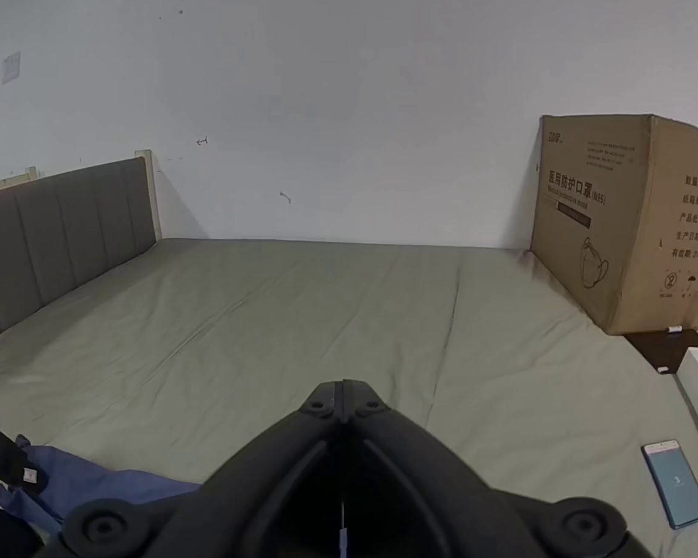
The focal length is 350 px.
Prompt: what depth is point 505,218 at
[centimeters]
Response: 116.7 centimeters.

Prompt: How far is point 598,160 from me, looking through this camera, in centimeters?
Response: 70.0 centimeters.

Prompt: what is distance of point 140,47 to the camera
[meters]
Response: 1.029 meters.

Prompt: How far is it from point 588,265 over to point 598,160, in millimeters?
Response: 270 millimeters.

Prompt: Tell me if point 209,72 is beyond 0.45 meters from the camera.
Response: Yes.

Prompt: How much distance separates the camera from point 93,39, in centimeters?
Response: 101.0 centimeters.

